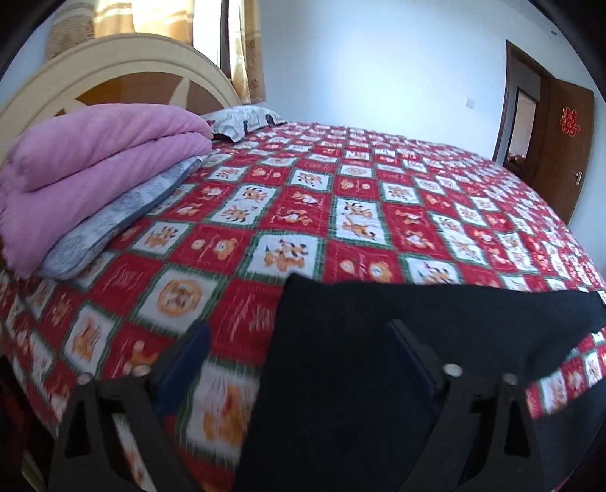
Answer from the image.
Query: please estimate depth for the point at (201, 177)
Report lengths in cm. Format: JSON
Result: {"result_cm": 44.7}
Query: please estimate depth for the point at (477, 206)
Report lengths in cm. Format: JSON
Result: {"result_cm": 42.7}
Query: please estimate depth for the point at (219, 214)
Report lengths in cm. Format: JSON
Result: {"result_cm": 32.7}
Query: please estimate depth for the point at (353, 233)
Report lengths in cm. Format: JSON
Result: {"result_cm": 29.4}
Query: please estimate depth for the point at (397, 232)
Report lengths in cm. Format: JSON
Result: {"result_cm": 30.7}
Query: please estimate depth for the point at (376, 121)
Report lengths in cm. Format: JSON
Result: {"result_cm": 163.8}
